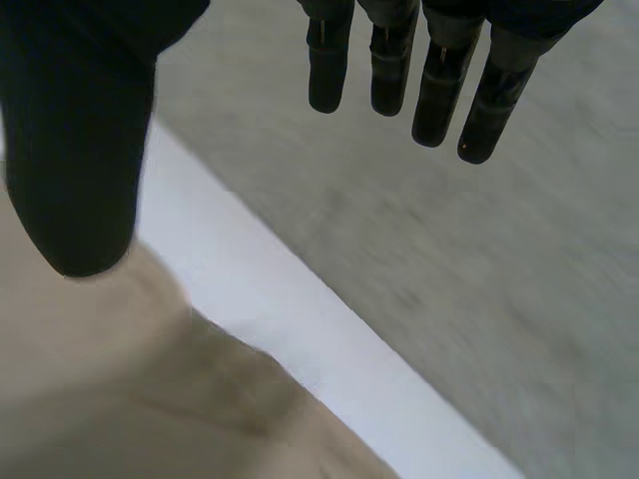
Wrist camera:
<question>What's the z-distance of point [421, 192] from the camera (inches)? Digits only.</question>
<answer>22.0</answer>
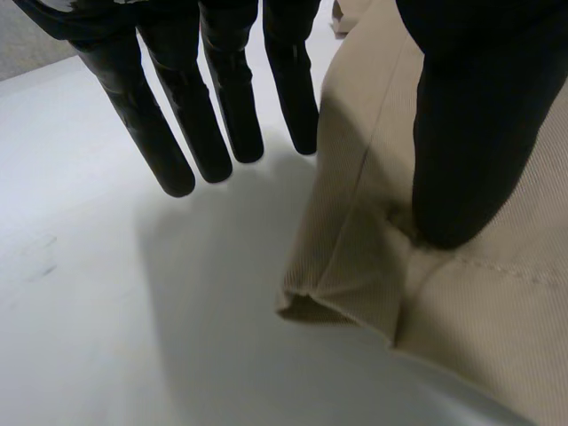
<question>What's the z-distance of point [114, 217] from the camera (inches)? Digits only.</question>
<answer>10.6</answer>
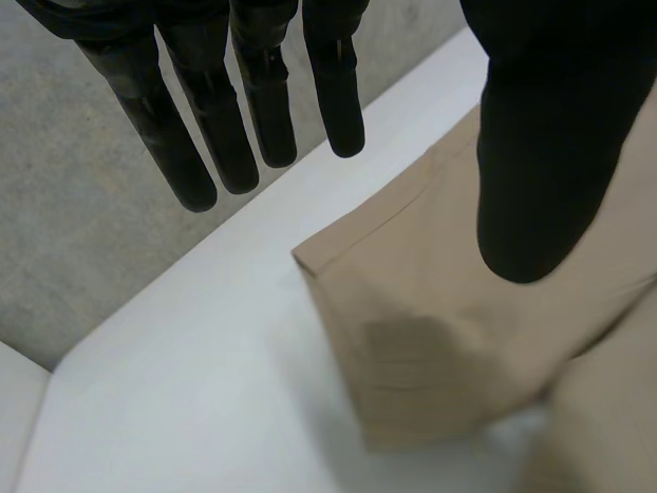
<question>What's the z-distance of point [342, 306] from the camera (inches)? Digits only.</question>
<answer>14.7</answer>
